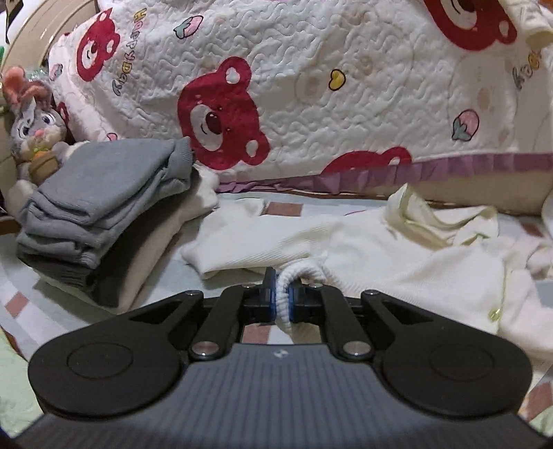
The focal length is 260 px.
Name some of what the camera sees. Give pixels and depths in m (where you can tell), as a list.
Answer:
- quilted bear-print cover (311, 86): 0.450 m
- plush rabbit (33, 124)
- cream-white knitted garment (397, 249): 0.376 m

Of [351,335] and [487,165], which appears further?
[487,165]

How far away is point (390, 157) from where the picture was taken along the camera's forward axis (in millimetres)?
485

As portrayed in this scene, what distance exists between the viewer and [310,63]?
422 millimetres

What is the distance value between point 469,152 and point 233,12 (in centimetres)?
56.7

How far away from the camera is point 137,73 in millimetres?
502

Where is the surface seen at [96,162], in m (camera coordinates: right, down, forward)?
(-0.291, -0.083, 0.331)

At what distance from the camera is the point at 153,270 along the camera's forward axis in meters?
0.377

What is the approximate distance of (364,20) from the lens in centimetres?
35.9

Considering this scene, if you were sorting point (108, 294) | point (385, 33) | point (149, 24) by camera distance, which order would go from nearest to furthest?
point (108, 294), point (385, 33), point (149, 24)

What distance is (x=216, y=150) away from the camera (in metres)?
0.570

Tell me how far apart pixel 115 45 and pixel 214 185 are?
496 millimetres

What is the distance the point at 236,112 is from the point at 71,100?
0.560 metres

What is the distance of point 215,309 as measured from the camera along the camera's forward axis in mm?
83

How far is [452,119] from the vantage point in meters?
0.408

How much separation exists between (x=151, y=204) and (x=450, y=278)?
45.2 cm

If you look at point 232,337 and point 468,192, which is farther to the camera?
point 468,192

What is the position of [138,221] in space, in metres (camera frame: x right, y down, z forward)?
(-0.207, 0.010, 0.341)
